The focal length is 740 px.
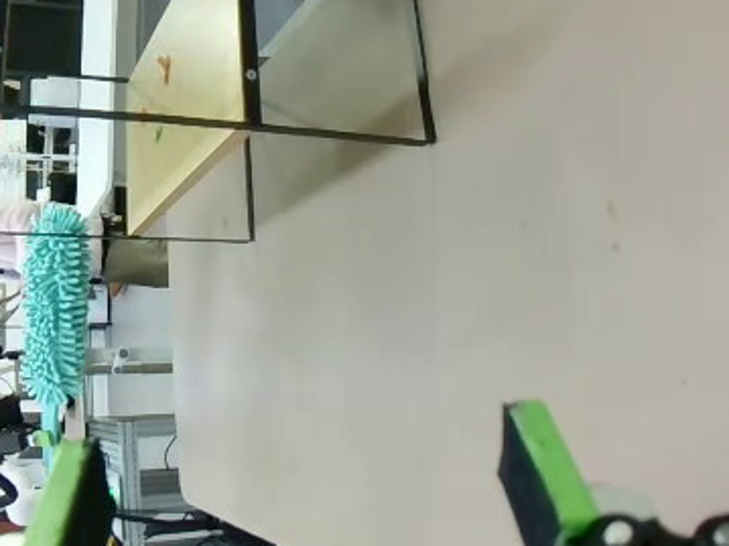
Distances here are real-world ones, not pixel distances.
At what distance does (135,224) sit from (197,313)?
35.0cm

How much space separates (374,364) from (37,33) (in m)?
5.33

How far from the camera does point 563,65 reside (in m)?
0.45

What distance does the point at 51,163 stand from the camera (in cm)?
488.7

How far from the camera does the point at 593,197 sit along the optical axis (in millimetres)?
431

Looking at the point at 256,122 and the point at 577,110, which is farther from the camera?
the point at 256,122

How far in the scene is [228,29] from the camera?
0.52 metres

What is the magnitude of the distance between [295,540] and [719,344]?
59.0cm

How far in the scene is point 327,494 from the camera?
29.00 inches

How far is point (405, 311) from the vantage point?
2.014ft

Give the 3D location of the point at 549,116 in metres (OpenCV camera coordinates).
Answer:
(0.123, -0.100, 0.462)

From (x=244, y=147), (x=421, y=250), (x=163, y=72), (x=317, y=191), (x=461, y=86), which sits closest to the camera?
(x=461, y=86)

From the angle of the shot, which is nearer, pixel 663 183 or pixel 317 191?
pixel 663 183

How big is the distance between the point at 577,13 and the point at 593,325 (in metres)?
0.20

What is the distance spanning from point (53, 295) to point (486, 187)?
2.093 ft

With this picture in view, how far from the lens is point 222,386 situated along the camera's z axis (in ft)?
3.34

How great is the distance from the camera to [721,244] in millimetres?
351

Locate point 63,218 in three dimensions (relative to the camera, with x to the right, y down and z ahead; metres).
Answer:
(-0.397, -0.069, 0.908)

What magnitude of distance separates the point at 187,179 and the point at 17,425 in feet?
2.14

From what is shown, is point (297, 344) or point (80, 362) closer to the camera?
point (297, 344)

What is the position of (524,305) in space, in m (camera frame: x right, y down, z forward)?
(0.109, 0.023, 0.487)

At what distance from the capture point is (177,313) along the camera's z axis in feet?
3.99

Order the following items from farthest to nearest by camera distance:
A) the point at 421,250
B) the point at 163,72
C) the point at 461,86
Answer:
the point at 163,72 > the point at 421,250 > the point at 461,86
